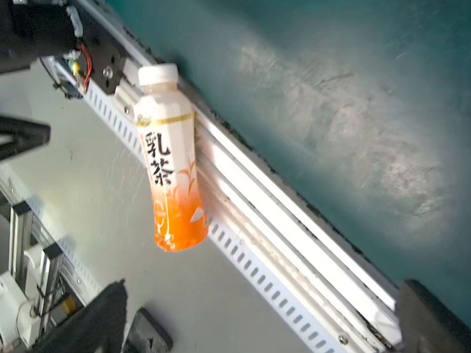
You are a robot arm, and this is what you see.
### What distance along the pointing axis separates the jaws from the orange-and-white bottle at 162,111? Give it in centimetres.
22 cm

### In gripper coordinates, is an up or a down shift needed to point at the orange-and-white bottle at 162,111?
down

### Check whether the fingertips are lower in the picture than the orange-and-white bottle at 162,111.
yes

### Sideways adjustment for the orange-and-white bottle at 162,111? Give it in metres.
left 0.09 m

